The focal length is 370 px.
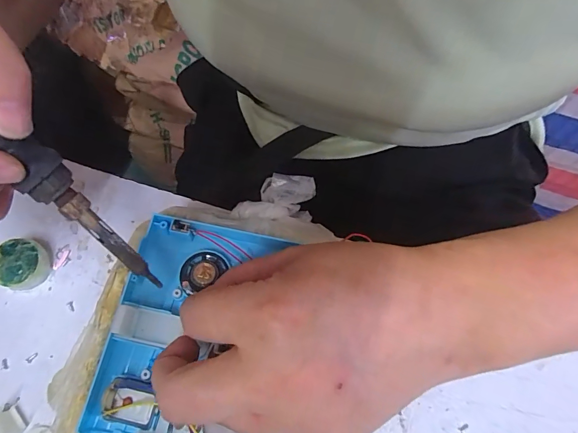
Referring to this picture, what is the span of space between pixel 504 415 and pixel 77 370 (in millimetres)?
242

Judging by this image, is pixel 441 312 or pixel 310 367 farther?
pixel 441 312

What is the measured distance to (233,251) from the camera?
0.217 m

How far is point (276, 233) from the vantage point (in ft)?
0.739

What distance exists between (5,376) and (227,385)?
0.571 ft

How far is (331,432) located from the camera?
0.142 m

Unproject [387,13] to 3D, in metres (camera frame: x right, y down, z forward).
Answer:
(0.044, -0.094, 0.184)

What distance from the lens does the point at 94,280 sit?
0.777 ft

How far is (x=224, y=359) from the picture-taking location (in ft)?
0.454

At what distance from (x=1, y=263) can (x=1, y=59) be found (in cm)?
15.2

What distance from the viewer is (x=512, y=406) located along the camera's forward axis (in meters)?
0.234

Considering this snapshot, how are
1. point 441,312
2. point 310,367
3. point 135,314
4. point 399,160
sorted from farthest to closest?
point 399,160 → point 135,314 → point 441,312 → point 310,367

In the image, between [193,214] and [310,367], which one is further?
[193,214]

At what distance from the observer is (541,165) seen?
38.2cm

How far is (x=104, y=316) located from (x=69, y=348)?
0.190 feet

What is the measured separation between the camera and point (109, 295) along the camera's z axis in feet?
0.636

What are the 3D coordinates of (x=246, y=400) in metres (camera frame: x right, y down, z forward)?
(-0.016, 0.066, 0.130)

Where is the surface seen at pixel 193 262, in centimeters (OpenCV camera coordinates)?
(-5.7, 2.8, 21.3)

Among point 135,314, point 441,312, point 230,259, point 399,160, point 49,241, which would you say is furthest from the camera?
point 399,160

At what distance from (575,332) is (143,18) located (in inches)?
31.76

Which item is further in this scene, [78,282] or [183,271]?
[78,282]

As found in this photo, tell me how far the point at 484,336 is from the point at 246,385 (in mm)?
95

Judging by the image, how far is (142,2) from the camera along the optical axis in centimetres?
67.0
